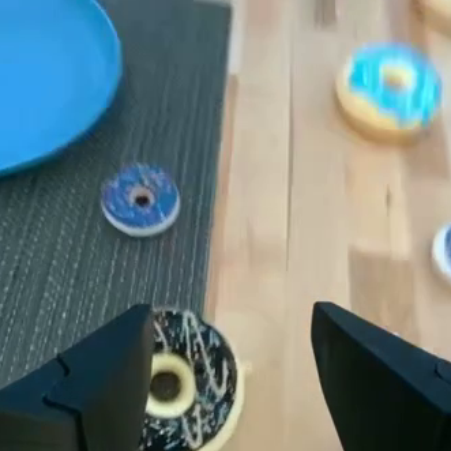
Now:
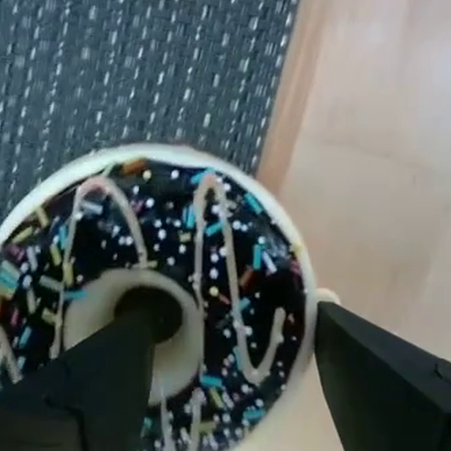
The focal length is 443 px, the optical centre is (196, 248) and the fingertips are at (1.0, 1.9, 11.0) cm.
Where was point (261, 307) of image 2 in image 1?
[216, 359]
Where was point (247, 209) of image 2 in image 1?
[202, 323]
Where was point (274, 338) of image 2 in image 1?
[224, 373]
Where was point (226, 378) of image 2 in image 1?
[208, 396]
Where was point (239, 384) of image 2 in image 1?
[214, 398]
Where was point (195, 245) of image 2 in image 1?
[186, 337]
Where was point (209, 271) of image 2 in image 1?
[193, 348]
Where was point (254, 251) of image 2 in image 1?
[209, 337]
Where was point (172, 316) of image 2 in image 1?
[175, 387]
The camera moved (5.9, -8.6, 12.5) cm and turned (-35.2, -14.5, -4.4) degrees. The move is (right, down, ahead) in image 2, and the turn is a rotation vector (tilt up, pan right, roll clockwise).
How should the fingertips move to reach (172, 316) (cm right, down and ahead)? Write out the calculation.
In image 1: (175, 387)
Lens distortion: small
Without the rotation = (175, 387) rotated by (35.2, 14.5, 4.4) degrees = (292, 107)
Disparity in y = 107 - 316 = -209 px
Pixels from centre = 107 - 248 = -141 px
Depth = (focal length * move down - pixels from centre * move ahead) / disparity = (443 * (-8.6) - (-141) * 12.5) / (-209) = (-3809.8 - (-1762.5)) / (-209) = -2047.3 / (-209) = 9.8 cm
Right of the camera = (x - centre x) * depth / focal length = (172 - 196) * 9.8 / 443 = -0.5 cm
Down from the camera = (y - centre y) * depth / focal length = (316 - 248) * 9.8 / 443 = 1.5 cm
Offset = (right, down, depth) - fingertips = (-0.5, 1.5, 9.8) - (1.0, 1.9, 11.0) = (-1.5, -0.4, -1.2) cm
Would the fingertips close on that exact spot? yes
